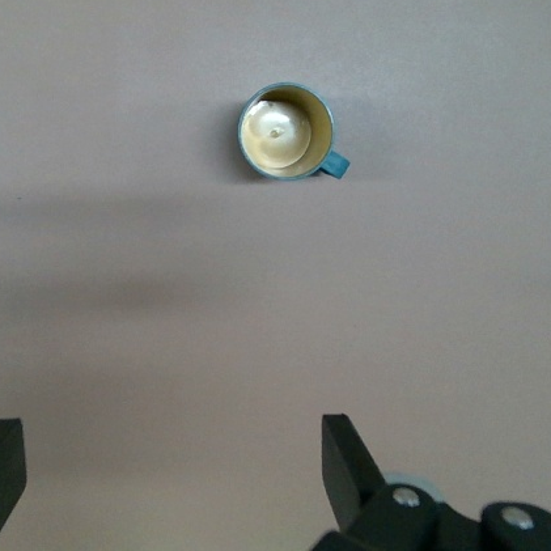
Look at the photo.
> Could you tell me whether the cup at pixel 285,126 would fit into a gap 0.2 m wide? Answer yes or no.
Yes
